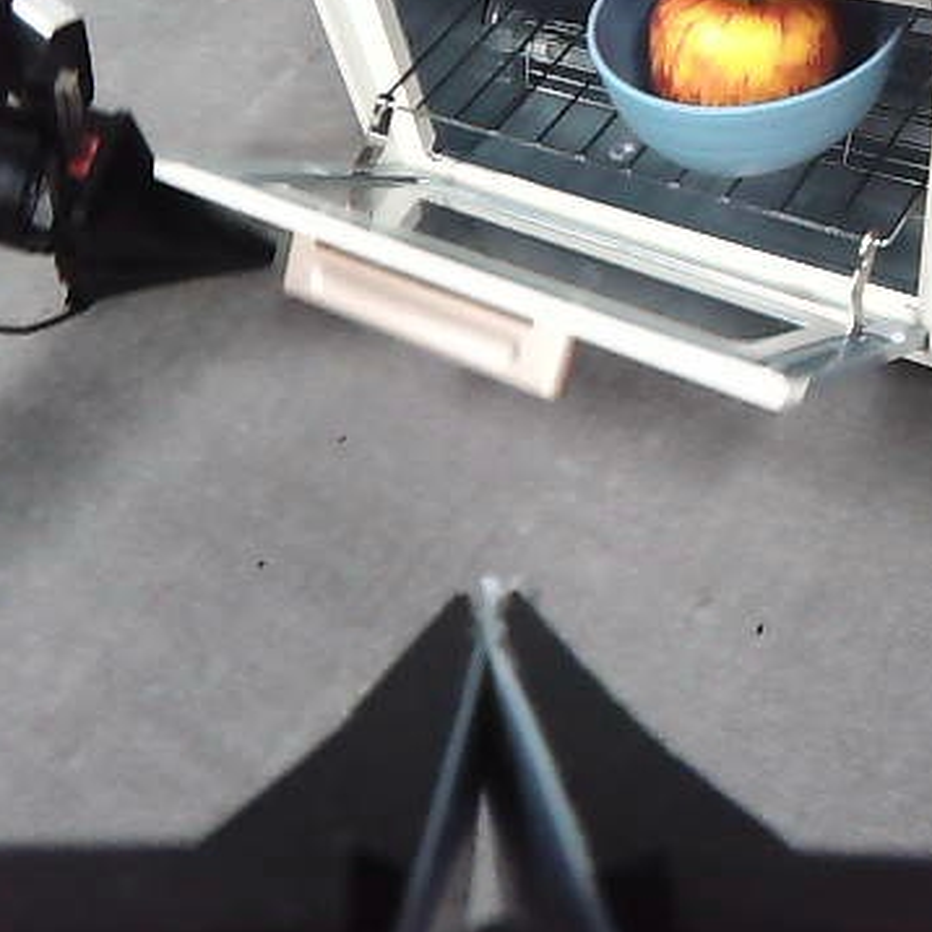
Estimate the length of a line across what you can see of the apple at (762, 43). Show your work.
Physical size: about 7.4 cm
Endpoints: (648, 33), (842, 51)
Size in pixels = sqrt((842 - 648)^2 + (51 - 33)^2) = 195 px
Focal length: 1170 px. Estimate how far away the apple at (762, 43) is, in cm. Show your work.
Distance from the camera = focal length * physical size / size in pixels = 1170 * 7.4 / 195 = 44.4 cm
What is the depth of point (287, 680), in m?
0.489
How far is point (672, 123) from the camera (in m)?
0.445
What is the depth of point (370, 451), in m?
0.558
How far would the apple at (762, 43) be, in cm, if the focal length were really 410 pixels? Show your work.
Distance from the camera = focal length * physical size / size in pixels = 410 * 7.4 / 195 = 15.6 cm
